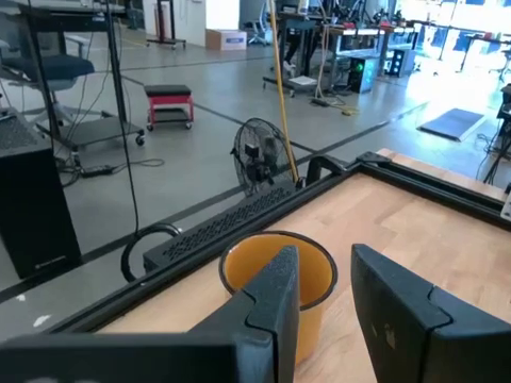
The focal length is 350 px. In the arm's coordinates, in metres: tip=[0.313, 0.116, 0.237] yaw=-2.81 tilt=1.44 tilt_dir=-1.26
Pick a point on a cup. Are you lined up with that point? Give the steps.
Cup: at (250, 253)
Where the gripper would land if lowered vertically: below the picture
Offset right in the picture ≈ -0.031 m
Offset up in the picture ≈ 0.204 m
Picture right, in the arm's axes = (cos(yaw), sin(yaw)) = (cos(-2.81), sin(-2.81)) = (-0.946, -0.326)
Picture up, in the arm's axes = (-sin(yaw), cos(yaw)) = (0.326, -0.946)
Move = offset right * picture right + offset up * picture up = -0.031 * (-0.946, -0.326) + 0.204 * (0.326, -0.946) = (0.096, -0.183) m
Goal = tip + move = (0.313, 0.116) + (0.096, -0.183) = (0.409, -0.067) m
Distance to move = sqrt(0.096^2 + (-0.183)^2) = 0.207 m
Lined up (within 0.02 m)? 0.207 >= 0.02, so no
